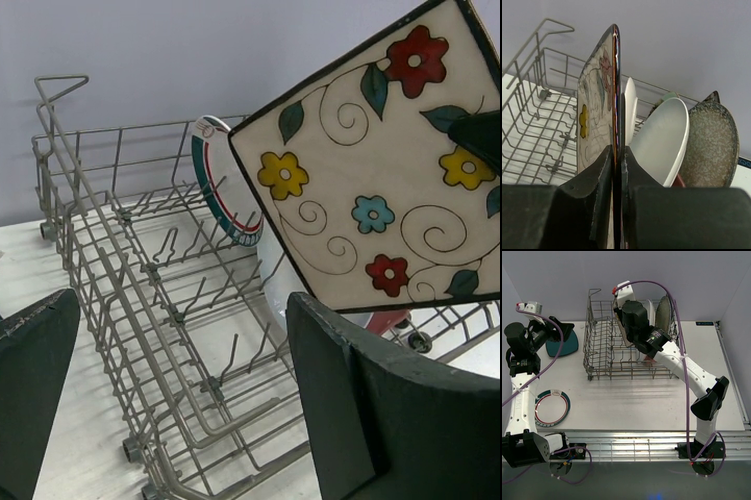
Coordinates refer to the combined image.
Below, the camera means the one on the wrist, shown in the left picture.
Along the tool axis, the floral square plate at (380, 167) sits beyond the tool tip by 17 cm.
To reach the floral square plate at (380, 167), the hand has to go right.
